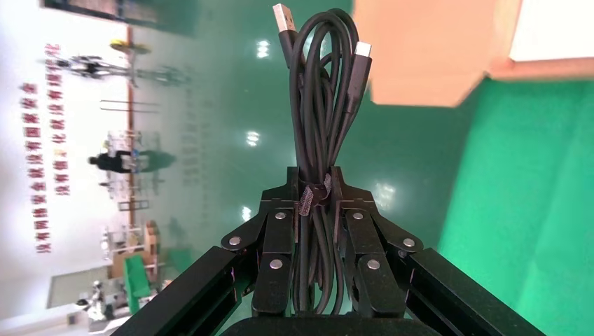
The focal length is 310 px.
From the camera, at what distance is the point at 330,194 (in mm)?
154

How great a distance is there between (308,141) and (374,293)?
84mm

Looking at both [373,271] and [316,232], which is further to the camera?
[316,232]

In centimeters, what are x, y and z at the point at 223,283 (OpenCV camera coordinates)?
(-2.3, 3.5, 9.5)

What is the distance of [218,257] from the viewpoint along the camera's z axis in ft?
0.324

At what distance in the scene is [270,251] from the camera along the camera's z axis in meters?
0.100

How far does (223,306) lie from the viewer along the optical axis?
0.096 meters

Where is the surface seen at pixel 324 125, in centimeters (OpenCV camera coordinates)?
(1.3, -2.3, 14.9)

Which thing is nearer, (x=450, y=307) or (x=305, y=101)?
(x=450, y=307)

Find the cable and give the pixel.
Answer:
(319, 99)

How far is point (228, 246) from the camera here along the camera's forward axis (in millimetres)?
105

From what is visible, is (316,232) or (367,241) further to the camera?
(316,232)

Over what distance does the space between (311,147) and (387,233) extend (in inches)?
2.25

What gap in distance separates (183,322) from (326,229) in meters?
0.087

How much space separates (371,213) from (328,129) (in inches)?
1.89

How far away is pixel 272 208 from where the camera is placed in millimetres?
129

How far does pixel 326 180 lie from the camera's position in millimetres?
156

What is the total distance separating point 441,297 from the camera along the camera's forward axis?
0.090 m
